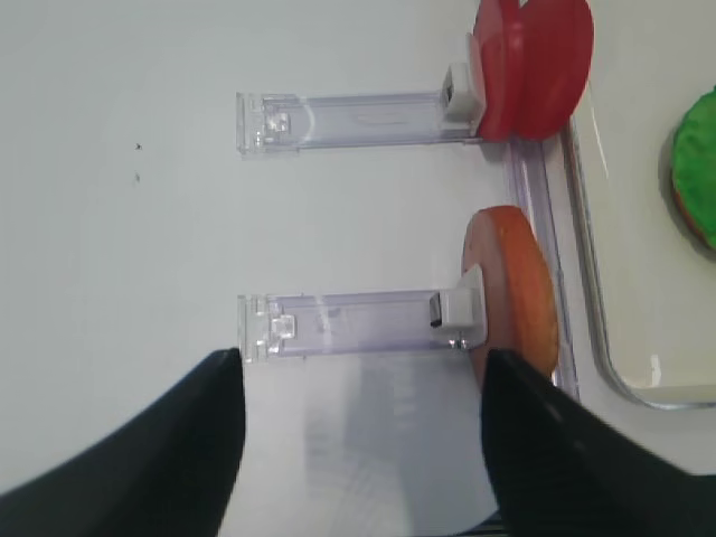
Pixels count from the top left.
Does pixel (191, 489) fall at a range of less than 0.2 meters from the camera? Yes
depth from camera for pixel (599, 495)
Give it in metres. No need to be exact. 0.07 meters
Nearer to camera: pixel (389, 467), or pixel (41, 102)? Pixel (389, 467)
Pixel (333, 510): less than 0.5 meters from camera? Yes
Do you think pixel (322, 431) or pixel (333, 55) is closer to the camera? Pixel (322, 431)
